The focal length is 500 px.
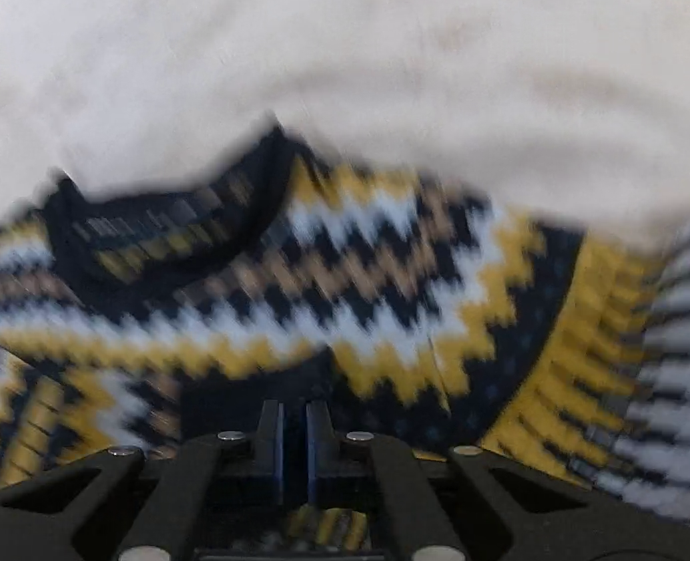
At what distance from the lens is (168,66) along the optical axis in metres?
0.309

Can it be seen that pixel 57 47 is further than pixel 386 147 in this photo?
Yes

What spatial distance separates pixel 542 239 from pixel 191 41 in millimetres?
282

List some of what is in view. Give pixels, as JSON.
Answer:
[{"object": "navy cuff", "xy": [235, 402]}]

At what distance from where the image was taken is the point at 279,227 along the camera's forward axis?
203 millimetres

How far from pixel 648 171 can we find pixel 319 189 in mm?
139

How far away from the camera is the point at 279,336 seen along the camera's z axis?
0.585 ft

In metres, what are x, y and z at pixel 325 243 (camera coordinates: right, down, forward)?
(-0.007, -0.014, 0.193)

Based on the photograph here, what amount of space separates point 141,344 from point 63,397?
0.149ft

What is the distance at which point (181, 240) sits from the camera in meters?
0.213

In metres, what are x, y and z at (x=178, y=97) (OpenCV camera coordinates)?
(-0.102, -0.116, 0.284)

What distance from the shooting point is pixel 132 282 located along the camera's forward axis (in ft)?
0.703

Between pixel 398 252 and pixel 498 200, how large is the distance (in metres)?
0.045

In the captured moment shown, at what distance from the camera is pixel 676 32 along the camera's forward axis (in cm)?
20.5

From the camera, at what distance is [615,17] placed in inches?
8.73

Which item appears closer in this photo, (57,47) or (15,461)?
(15,461)

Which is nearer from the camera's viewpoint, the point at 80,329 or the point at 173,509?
the point at 173,509

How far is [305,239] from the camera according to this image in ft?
0.644
